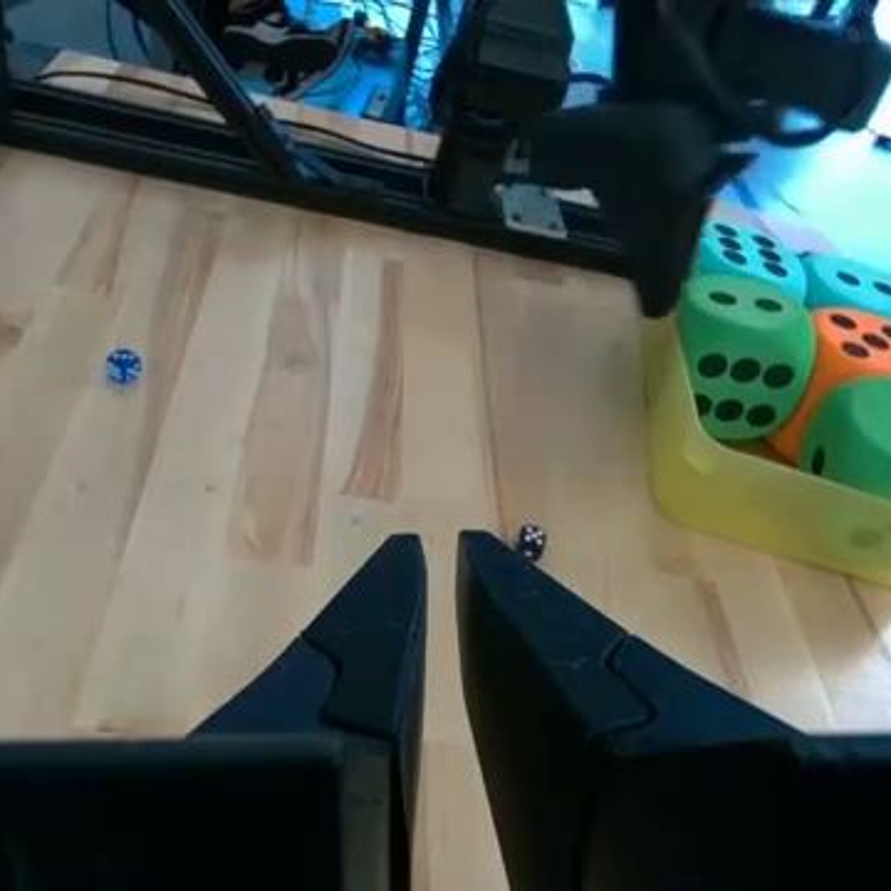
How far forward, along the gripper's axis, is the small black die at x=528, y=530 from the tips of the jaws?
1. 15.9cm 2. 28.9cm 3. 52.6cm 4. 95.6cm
2.
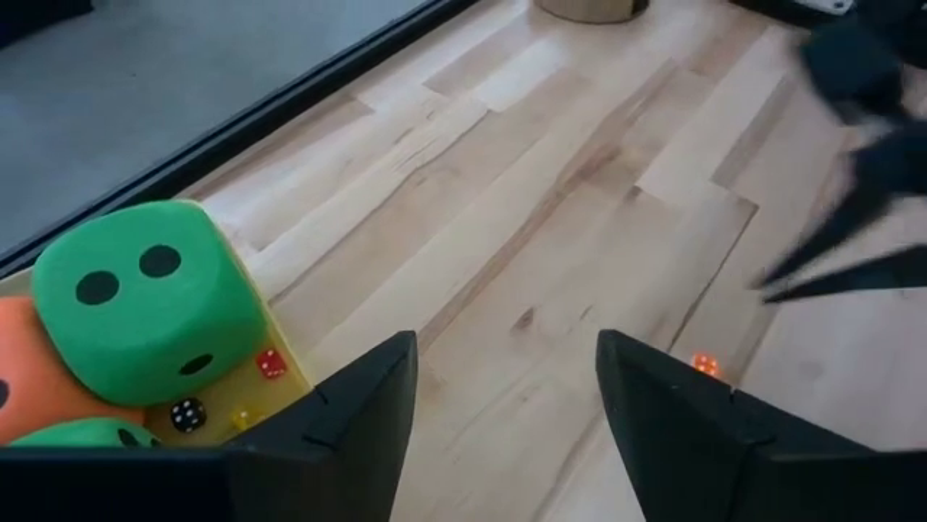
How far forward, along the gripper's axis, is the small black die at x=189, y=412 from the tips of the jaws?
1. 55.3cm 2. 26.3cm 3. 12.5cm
3.
